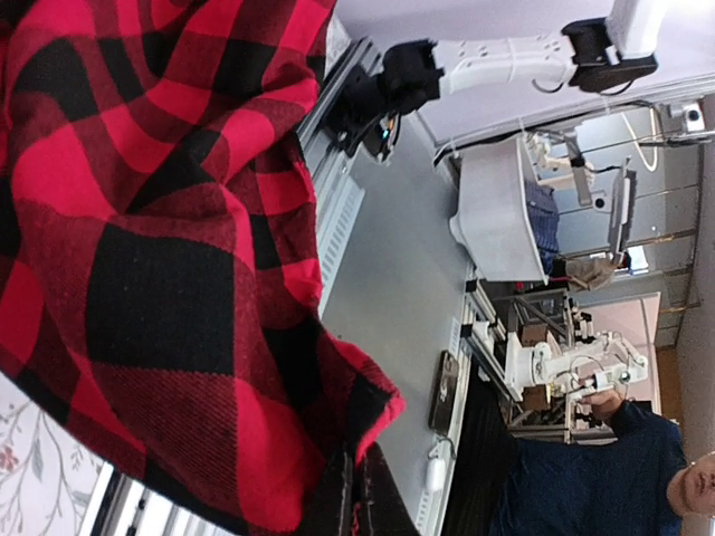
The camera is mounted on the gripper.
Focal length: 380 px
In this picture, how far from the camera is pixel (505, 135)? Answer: 72.1cm.
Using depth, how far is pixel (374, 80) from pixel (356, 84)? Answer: 3.9cm.
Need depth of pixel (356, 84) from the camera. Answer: 52.8cm.
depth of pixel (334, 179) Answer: 47.8cm.
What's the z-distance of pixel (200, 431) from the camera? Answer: 8.1cm.
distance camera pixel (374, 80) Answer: 49.9cm.
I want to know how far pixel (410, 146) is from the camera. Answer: 69.4cm.
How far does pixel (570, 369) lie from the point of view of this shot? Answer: 83.9cm.
